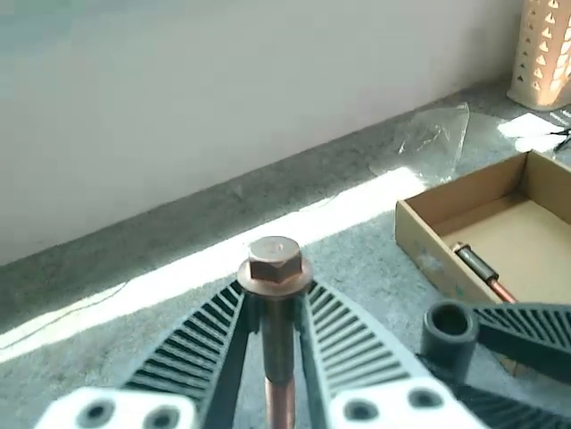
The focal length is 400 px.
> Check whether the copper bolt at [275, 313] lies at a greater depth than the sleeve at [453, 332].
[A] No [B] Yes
A
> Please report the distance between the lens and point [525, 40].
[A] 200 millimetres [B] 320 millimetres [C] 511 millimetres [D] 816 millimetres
C
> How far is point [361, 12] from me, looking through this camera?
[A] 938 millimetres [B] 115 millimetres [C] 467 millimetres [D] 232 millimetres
C
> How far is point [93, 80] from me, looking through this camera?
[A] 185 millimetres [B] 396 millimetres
B
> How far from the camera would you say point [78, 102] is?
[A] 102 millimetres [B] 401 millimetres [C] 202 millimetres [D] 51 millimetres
B
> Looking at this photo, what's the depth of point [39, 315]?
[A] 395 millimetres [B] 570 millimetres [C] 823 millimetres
A
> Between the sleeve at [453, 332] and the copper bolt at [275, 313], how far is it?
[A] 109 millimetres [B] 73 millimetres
B
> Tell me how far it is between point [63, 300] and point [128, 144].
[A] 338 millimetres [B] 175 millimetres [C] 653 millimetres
B
